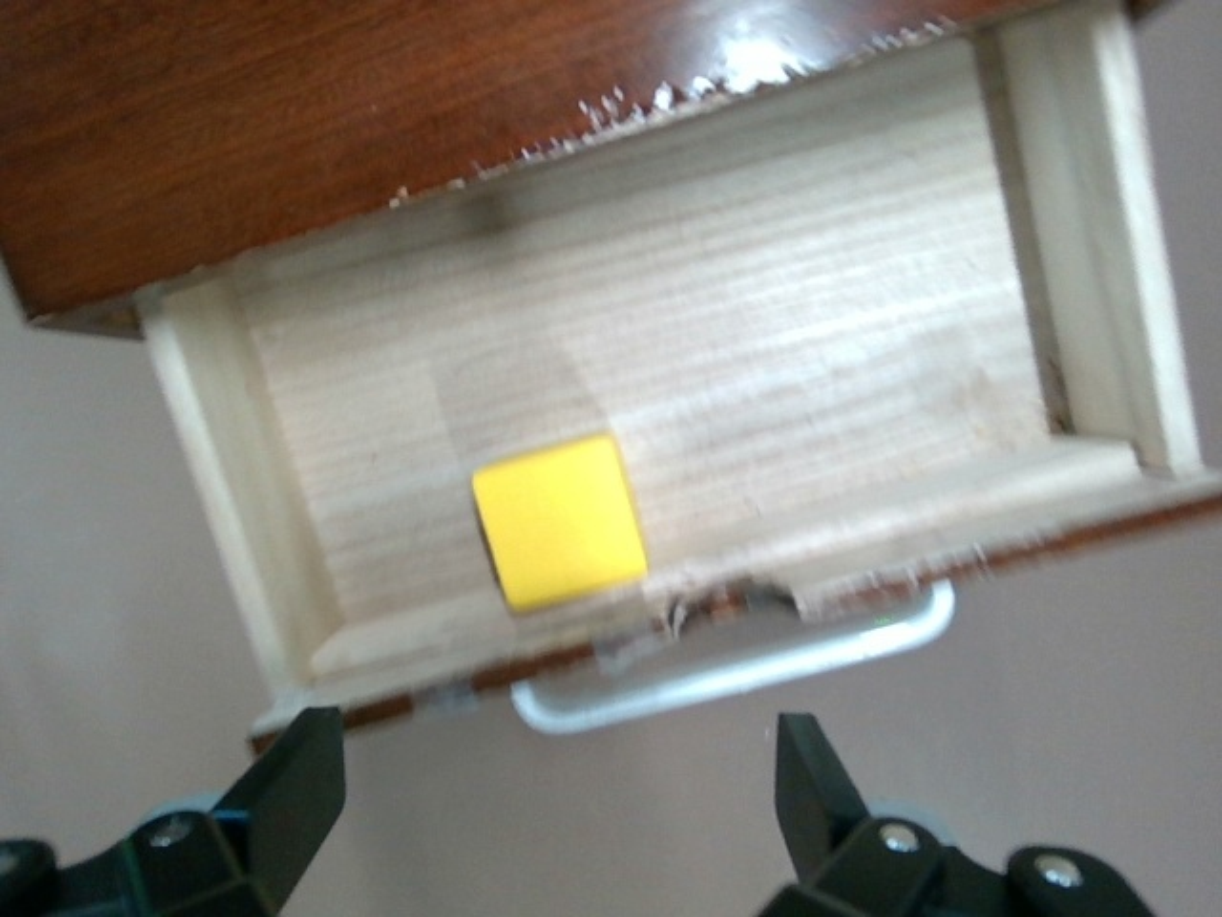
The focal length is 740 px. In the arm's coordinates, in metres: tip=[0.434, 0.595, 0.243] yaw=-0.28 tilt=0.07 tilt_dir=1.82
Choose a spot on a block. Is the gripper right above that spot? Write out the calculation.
Block: at (558, 522)
Spot straight below the gripper: (589, 629)
Gap right in the picture ≈ -0.010 m
Gap up in the picture ≈ 0.036 m
Picture right, in the arm's axes = (cos(yaw), sin(yaw)) = (cos(-0.28), sin(-0.28)) = (0.961, -0.276)
Picture up, in the arm's axes = (-sin(yaw), cos(yaw)) = (0.276, 0.961)
Move = gap right * picture right + gap up * picture up = -0.010 * (0.961, -0.276) + 0.036 * (0.276, 0.961) = (0.000, 0.037) m
Goal = tip + move = (0.434, 0.595) + (0.000, 0.037) = (0.434, 0.632) m
Length of the move = sqrt(0.000^2 + 0.037^2) = 0.037 m
Lined up (within 0.02 m)? 0.037 >= 0.02, so no
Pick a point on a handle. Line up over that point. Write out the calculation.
Handle: at (736, 660)
Spot straight below the gripper: (589, 629)
Gap right in the picture ≈ 0.054 m
Gap up in the picture ≈ -0.025 m
Picture right, in the arm's axes = (cos(yaw), sin(yaw)) = (cos(-0.28), sin(-0.28)) = (0.961, -0.276)
Picture up, in the arm's axes = (-sin(yaw), cos(yaw)) = (0.276, 0.961)
Move = gap right * picture right + gap up * picture up = 0.054 * (0.961, -0.276) + (-0.025) * (0.276, 0.961) = (0.045, -0.039) m
Goal = tip + move = (0.434, 0.595) + (0.045, -0.039) = (0.479, 0.556) m
Length of the move = sqrt(0.045^2 + (-0.039)^2) = 0.060 m
Lined up before the move (within 0.02 m)? 0.060 >= 0.02, so no
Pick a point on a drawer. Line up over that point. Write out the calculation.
Drawer: at (802, 365)
Spot straight below the gripper: (589, 629)
Gap right in the picture ≈ 0.081 m
Gap up in the picture ≈ 0.089 m
Picture right, in the arm's axes = (cos(yaw), sin(yaw)) = (cos(-0.28), sin(-0.28)) = (0.961, -0.276)
Picture up, in the arm's axes = (-sin(yaw), cos(yaw)) = (0.276, 0.961)
Move = gap right * picture right + gap up * picture up = 0.081 * (0.961, -0.276) + 0.089 * (0.276, 0.961) = (0.102, 0.063) m
Goal = tip + move = (0.434, 0.595) + (0.102, 0.063) = (0.536, 0.658) m
Length of the move = sqrt(0.102^2 + 0.063^2) = 0.120 m
Lined up before the move (within 0.02 m)? 0.120 >= 0.02, so no
